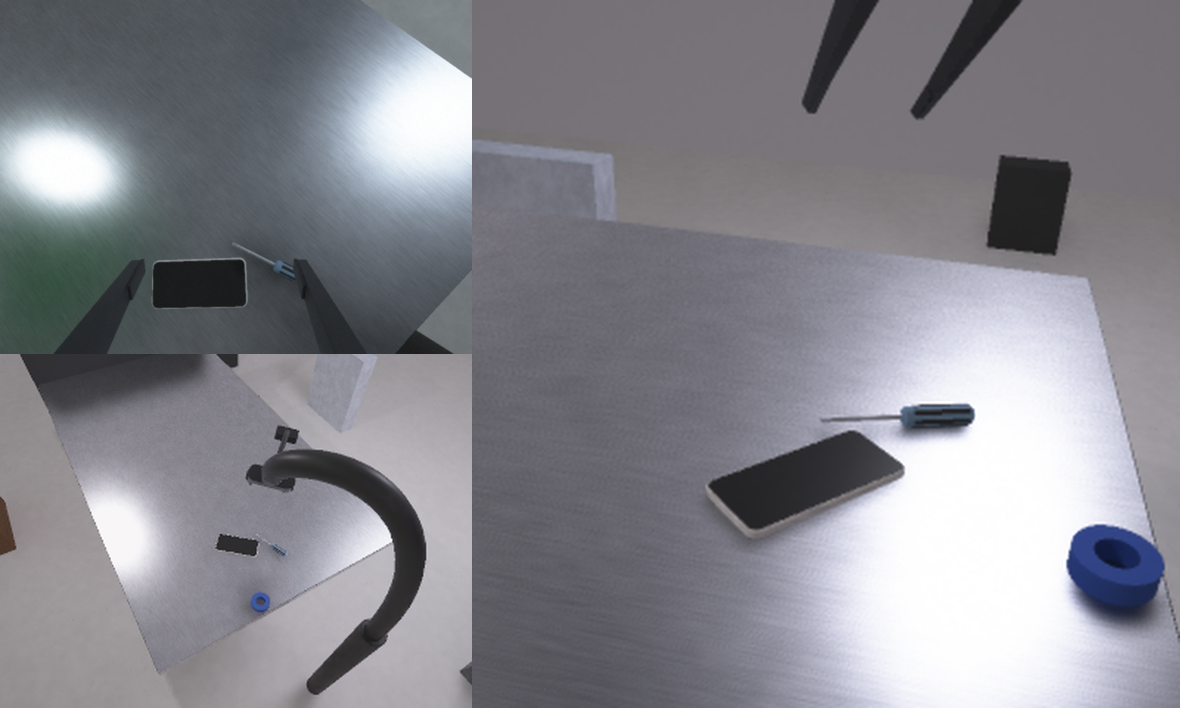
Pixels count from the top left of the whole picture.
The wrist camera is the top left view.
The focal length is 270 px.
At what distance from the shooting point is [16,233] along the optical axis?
495 mm

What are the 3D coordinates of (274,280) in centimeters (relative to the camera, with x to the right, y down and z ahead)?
(6.2, 16.7, 43.6)

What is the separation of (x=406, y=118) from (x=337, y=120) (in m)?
0.116

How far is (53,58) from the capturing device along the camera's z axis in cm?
56.6

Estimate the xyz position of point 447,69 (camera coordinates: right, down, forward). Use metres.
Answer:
(0.375, -0.190, 0.480)

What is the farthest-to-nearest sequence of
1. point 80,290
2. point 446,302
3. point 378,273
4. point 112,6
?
point 446,302 > point 112,6 > point 80,290 > point 378,273

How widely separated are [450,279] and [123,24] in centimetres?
75.0

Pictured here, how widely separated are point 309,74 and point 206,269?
1.288 feet

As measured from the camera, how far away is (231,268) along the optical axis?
1.439 ft

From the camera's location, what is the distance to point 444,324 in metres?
1.134

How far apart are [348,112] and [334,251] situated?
0.796 feet

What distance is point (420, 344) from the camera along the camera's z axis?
0.642m

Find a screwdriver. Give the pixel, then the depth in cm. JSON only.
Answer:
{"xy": [278, 266], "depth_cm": 42.2}

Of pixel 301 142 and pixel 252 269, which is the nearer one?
pixel 252 269

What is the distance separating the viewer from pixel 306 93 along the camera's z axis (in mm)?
496

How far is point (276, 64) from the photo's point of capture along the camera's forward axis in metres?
0.514

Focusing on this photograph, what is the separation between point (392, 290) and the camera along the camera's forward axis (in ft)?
1.368

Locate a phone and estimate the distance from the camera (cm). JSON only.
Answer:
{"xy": [199, 283], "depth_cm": 43.8}

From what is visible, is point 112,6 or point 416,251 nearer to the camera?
point 416,251
